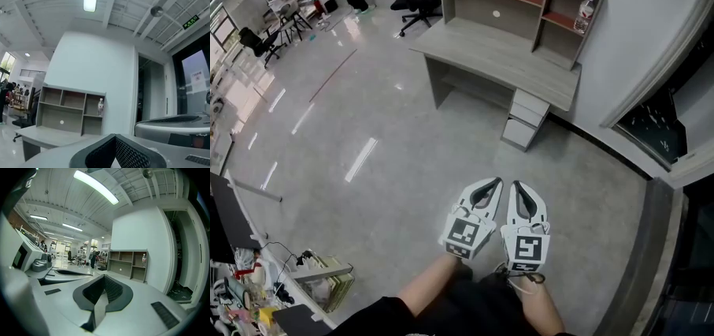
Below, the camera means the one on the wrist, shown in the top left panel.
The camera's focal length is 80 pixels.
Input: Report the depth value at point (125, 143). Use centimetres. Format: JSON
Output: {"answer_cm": 7.3}
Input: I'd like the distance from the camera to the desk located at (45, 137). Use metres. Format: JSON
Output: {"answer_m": 0.594}
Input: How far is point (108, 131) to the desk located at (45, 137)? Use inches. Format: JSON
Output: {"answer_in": 31.6}
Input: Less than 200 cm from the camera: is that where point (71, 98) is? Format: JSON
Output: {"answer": true}
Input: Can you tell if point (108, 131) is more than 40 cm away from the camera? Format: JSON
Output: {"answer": true}
